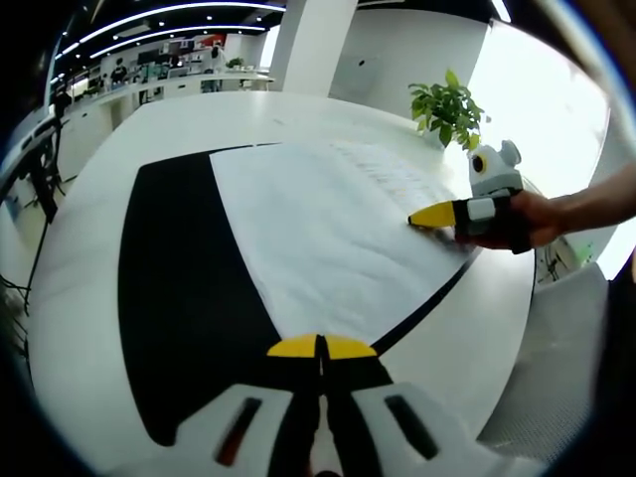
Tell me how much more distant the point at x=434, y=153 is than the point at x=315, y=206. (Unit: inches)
16.3 in
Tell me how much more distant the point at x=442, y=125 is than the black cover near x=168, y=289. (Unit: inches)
21.3 in
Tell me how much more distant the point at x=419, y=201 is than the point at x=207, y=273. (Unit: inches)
5.5 in
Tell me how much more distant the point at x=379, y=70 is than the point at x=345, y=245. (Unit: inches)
79.8 in
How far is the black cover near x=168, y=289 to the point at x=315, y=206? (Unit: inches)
6.1 in
